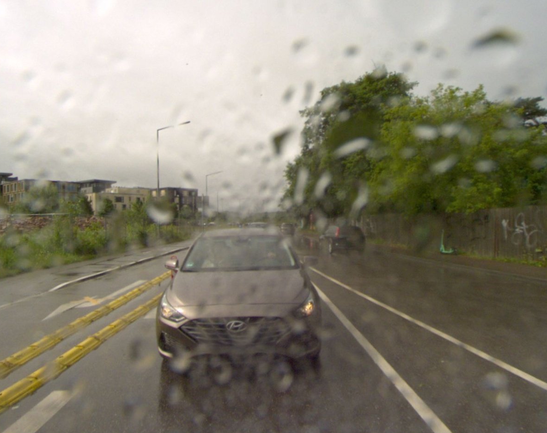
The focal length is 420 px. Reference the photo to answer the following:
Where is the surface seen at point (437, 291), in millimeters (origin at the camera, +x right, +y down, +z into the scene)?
(3966, 1838, 10396)

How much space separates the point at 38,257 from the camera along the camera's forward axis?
17.2m

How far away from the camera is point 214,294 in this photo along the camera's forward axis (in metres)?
4.46

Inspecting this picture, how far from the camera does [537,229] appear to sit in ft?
49.0

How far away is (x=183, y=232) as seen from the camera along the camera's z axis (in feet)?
132

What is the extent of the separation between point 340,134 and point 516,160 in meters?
11.7

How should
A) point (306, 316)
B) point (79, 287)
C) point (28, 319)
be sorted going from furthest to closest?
point (79, 287) > point (28, 319) > point (306, 316)

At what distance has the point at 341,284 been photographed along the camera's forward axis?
37.6 ft

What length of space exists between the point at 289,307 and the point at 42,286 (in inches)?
371

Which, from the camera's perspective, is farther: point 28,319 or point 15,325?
point 28,319

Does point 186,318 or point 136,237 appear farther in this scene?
point 136,237

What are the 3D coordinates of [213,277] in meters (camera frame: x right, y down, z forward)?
(-0.90, 0.89, 6.11)

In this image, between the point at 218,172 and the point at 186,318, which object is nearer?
the point at 186,318

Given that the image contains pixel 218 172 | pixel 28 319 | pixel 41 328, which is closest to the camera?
pixel 41 328

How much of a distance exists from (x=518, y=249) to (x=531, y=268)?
136cm

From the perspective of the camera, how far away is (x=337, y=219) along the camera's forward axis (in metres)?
44.4

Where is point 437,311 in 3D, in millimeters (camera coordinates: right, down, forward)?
(3044, 1790, 8011)

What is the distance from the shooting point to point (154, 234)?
30.2 meters

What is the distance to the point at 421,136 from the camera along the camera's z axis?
2002 centimetres

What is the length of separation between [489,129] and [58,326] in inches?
862

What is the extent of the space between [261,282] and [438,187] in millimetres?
20115

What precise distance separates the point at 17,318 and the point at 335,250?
15.5 metres

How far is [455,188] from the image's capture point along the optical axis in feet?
64.7
